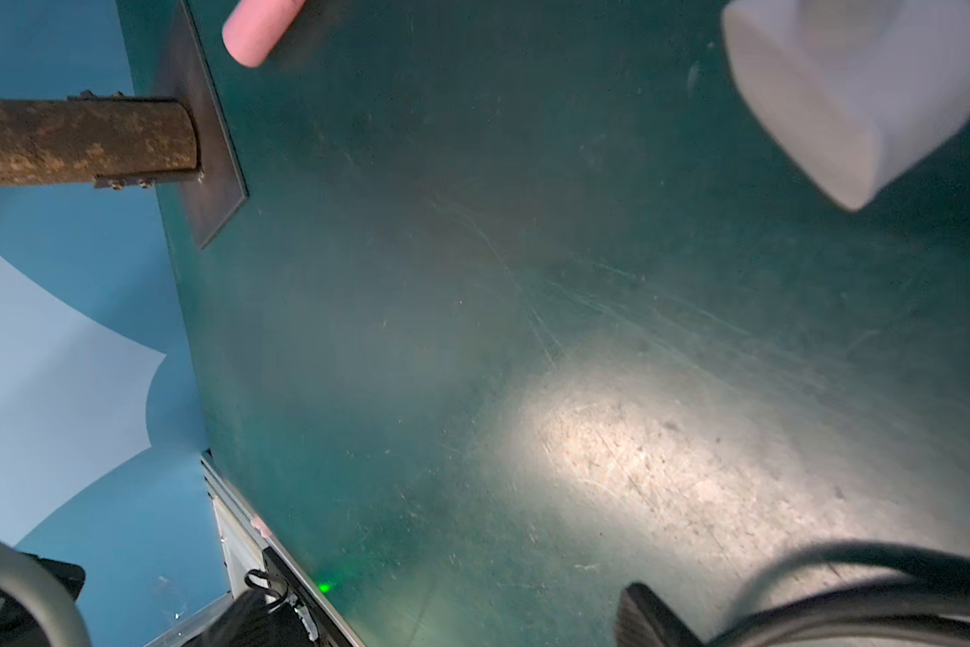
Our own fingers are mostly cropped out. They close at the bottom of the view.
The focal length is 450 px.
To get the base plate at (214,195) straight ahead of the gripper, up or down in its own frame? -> Up.
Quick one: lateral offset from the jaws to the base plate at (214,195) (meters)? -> 0.197 m left.
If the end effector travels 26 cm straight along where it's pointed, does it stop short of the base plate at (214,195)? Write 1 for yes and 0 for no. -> 1
